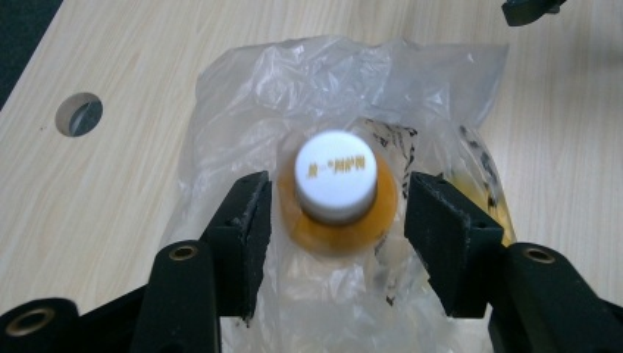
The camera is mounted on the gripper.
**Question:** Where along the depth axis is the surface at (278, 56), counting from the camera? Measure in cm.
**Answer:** I'd estimate 21.6 centimeters.

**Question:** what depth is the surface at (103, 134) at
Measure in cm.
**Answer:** Approximately 31.1 centimeters.

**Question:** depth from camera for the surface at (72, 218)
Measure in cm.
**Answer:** Close to 28.9 centimeters.

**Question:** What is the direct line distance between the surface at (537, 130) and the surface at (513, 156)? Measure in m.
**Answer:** roughly 0.035 meters

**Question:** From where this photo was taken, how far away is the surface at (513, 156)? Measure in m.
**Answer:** The surface at (513, 156) sits about 0.279 meters away.

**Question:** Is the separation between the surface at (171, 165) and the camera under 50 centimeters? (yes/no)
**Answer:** yes

